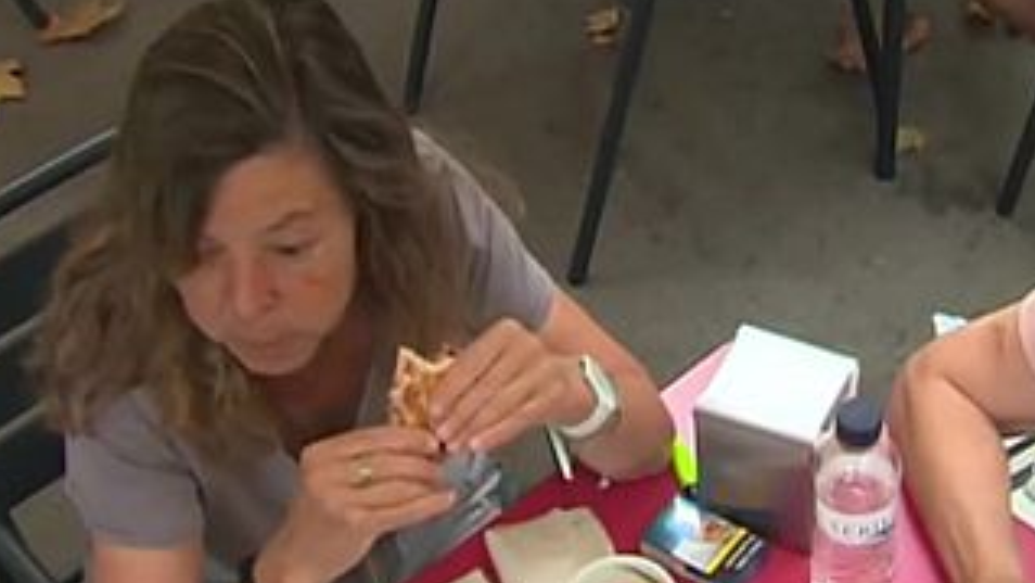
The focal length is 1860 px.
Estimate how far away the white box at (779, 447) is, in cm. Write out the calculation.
Edges: (793, 338), (735, 519)
Physical size ≈ 18.3 cm
Size in pixels = √((793 - 735)² + (519 - 338)²) = 190 px
Distance from the camera = focal length · physical size / size in pixels = 1860 · 18.3 / 190 = 179.1 cm
